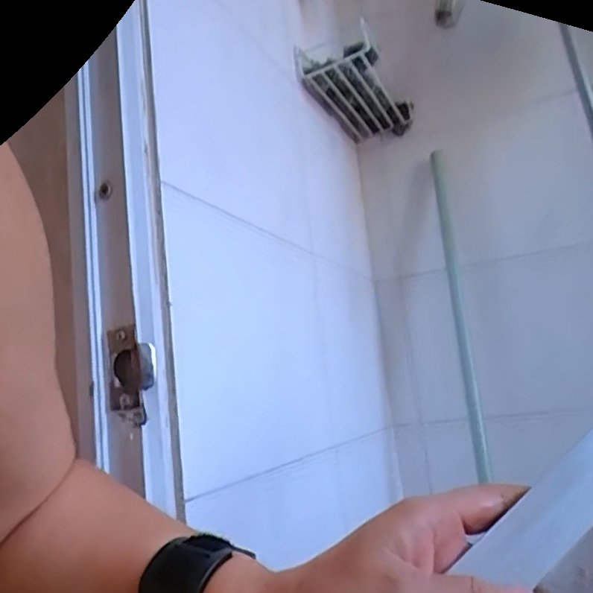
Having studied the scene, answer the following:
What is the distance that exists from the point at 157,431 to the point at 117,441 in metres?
0.030

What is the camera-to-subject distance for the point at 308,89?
2.842 feet

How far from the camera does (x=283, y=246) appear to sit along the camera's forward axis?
81.3 cm

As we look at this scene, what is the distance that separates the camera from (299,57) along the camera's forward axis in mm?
843

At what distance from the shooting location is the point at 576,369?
989mm

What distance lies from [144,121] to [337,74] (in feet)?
1.492

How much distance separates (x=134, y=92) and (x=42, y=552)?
1.134 ft

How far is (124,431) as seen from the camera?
429mm

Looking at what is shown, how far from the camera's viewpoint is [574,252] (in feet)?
2.911

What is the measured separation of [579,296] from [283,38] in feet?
2.009

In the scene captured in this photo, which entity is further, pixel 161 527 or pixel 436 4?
pixel 436 4

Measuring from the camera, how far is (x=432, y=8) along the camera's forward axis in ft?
3.536

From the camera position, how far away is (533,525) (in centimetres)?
25.9

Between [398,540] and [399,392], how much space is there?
29.57 inches

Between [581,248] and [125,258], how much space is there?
0.710m

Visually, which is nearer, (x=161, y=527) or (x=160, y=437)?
(x=161, y=527)

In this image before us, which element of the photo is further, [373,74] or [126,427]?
[373,74]

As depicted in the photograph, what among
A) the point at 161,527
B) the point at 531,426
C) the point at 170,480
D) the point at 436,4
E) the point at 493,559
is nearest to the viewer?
the point at 493,559

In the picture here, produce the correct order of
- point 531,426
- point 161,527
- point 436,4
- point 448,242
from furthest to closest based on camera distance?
point 436,4 > point 448,242 > point 531,426 > point 161,527

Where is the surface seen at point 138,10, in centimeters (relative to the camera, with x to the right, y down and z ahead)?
(-13.4, -24.4, 49.3)

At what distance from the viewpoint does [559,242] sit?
87.8 centimetres

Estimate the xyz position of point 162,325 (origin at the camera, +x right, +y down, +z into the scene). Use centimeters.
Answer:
(-10.5, 2.3, 45.1)

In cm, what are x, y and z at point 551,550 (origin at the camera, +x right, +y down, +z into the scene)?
(11.1, 11.1, 25.1)
